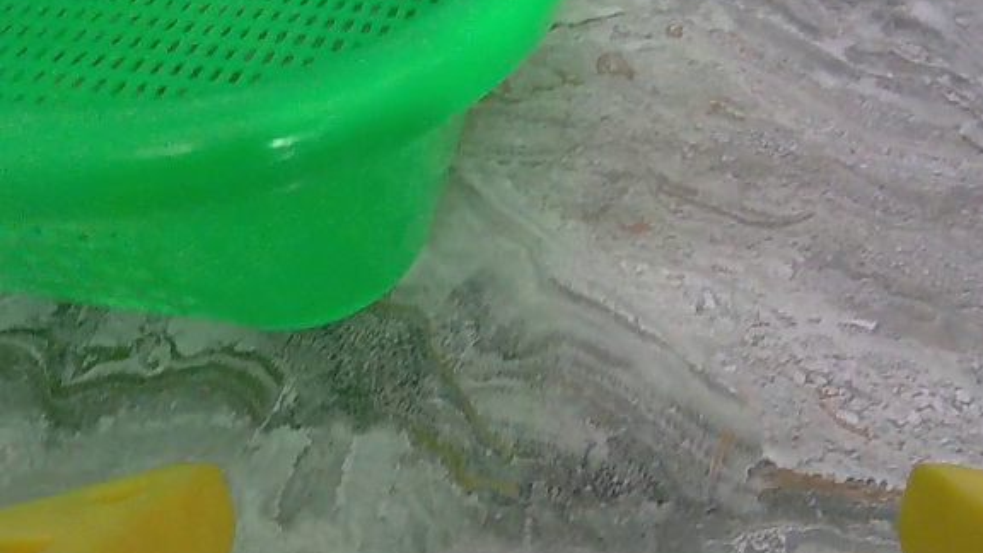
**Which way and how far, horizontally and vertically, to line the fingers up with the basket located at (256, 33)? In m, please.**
Roughly 0.108 m to the left and 0.040 m up.

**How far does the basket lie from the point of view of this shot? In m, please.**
About 0.234 m.

